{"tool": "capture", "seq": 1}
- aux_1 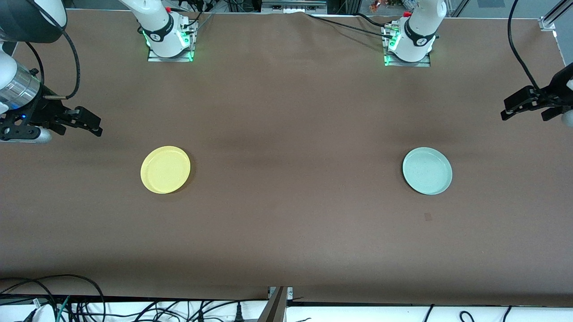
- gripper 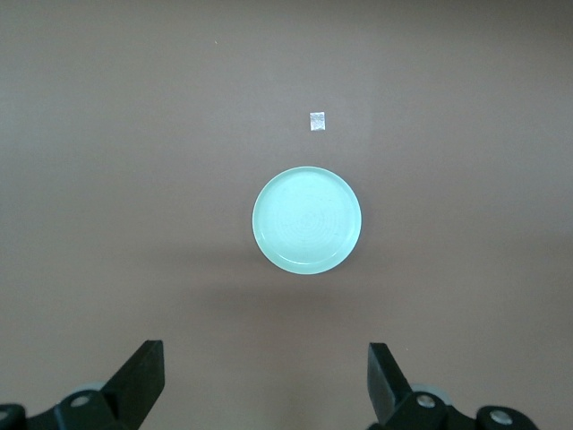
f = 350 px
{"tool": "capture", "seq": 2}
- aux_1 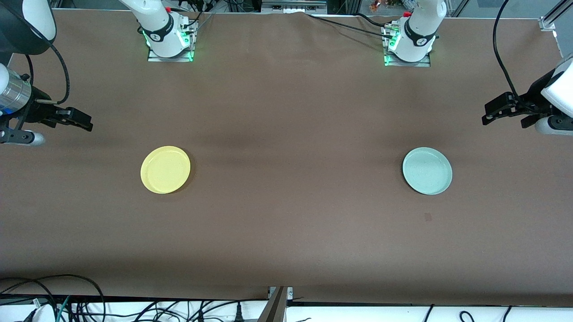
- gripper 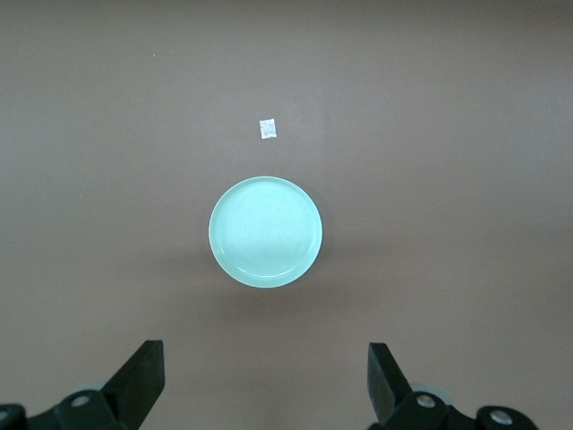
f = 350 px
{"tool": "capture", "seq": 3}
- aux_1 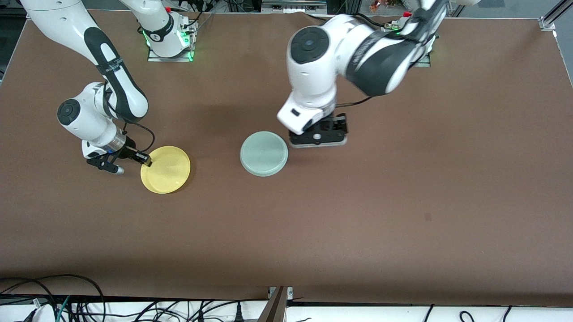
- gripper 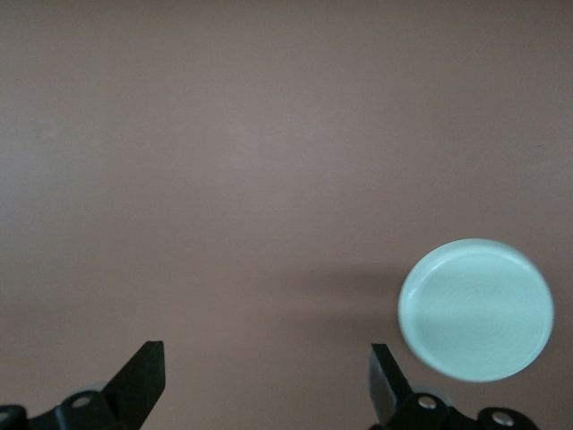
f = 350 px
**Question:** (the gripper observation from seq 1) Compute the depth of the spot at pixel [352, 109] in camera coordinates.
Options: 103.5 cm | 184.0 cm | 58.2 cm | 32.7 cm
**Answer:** 58.2 cm

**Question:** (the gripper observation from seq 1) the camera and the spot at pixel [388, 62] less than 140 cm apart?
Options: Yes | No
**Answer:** Yes

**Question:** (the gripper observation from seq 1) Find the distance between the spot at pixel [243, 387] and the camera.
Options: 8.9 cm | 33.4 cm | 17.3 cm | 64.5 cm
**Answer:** 64.5 cm

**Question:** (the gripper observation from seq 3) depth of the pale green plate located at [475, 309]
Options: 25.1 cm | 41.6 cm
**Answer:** 41.6 cm

